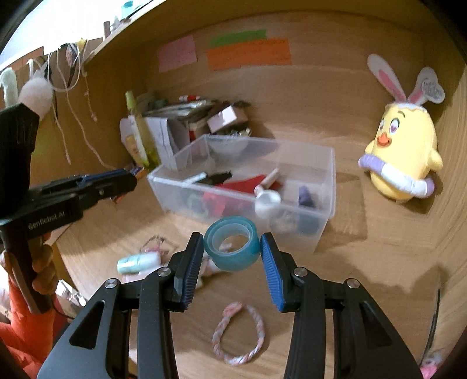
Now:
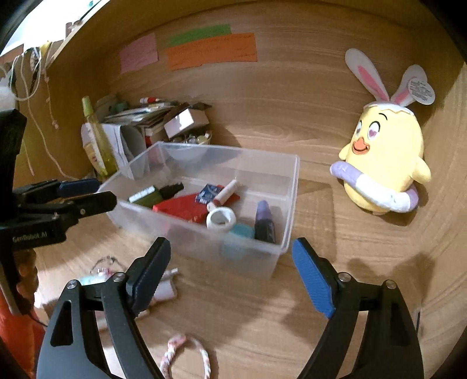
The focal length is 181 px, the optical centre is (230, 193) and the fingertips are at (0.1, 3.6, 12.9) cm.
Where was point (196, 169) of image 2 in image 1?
[238, 161]
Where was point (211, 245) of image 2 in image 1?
[261, 220]
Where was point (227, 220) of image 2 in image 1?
[274, 201]
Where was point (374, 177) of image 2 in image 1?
[396, 165]
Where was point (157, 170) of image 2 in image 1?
[200, 162]
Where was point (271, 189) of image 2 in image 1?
[309, 178]
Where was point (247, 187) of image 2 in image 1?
[287, 176]
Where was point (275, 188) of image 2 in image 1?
[312, 177]
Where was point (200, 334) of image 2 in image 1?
[254, 302]
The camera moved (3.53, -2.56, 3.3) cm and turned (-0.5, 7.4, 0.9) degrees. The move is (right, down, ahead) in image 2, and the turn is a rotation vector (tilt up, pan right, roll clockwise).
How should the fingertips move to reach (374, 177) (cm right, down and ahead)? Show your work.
Match in image 1: (396, 165)
Lens distortion: too large to triangulate
Depth ≈ 18.0 cm
Right of the camera ≈ 19.0 cm
Down from the camera ≈ -2.2 cm
From the fingertips = (right, down, depth) - fingertips = (19.0, -2.2, 18.0) - (0.1, 3.6, 12.9) = (18.9, -5.8, 5.1) cm
Between the fingers? no
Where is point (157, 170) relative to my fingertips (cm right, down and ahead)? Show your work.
Match in image 1: (200, 162)
Lens distortion: too large to triangulate
Depth ≈ 32.5 cm
Right of the camera ≈ -14.0 cm
Down from the camera ≈ -4.6 cm
From the fingertips = (right, down, depth) - fingertips = (-14.0, -4.6, 32.5) - (0.1, 3.6, 12.9) = (-14.1, -8.2, 19.6) cm
Between the fingers? no
